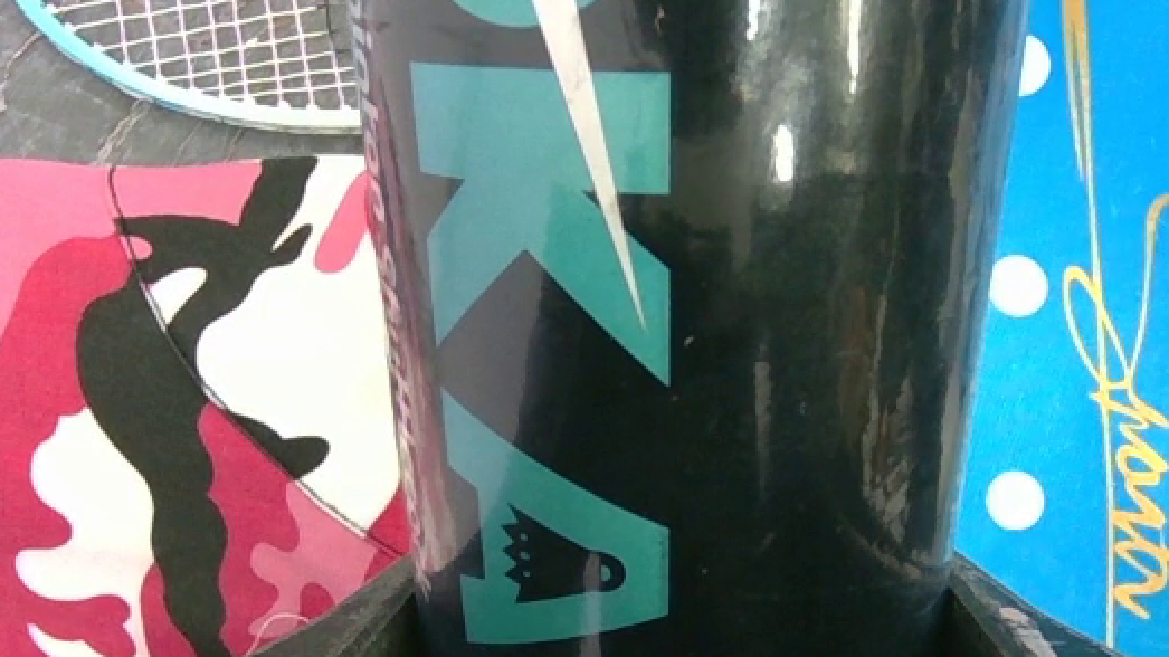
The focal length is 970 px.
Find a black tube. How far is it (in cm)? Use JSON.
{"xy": [691, 99], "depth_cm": 7.2}
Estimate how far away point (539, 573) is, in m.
0.093
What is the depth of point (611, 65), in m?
0.071
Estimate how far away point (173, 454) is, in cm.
25.3
